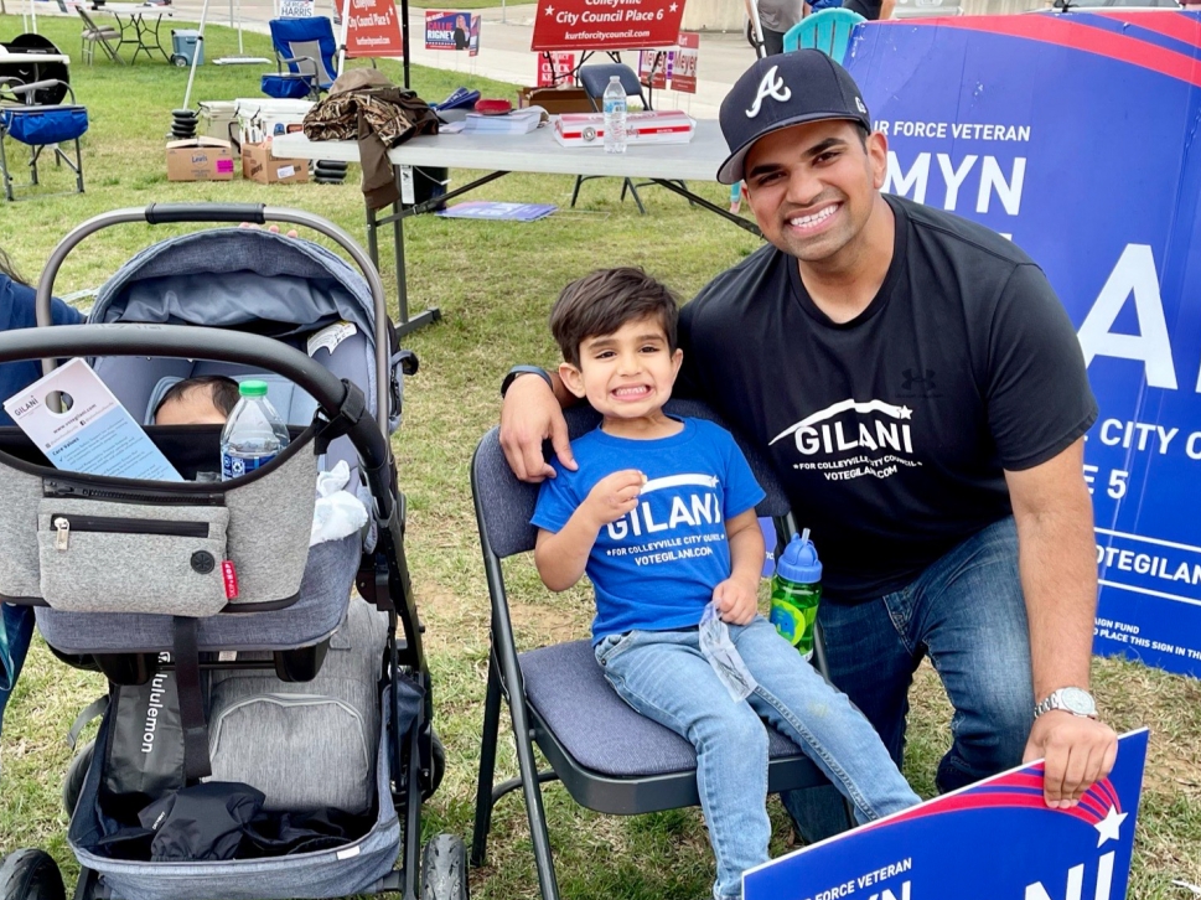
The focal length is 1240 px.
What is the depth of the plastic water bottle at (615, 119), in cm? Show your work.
Edges: (615, 75), (615, 153)
Actual size ≈ 33.2 cm
Size in the image = 153 - 75 = 78 px
Distance from the camera = focal length * actual size / size in the image = 1240 * 33.2 / 78 = 527.8 cm
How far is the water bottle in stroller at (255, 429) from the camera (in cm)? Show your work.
Edges: (244, 379), (244, 475)
Actual size ≈ 14.1 cm
Size in the image = 475 - 379 = 96 px
Distance from the camera = focal length * actual size / size in the image = 1240 * 14.1 / 96 = 182.1 cm
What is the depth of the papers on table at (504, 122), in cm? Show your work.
Edges: (463, 127), (543, 119)
Actual size ≈ 38.4 cm
Size in the image = sqrt((543 - 463)^2 + (127 - 119)^2) = 80 px
Distance from the camera = focal length * actual size / size in the image = 1240 * 38.4 / 80 = 595.2 cm
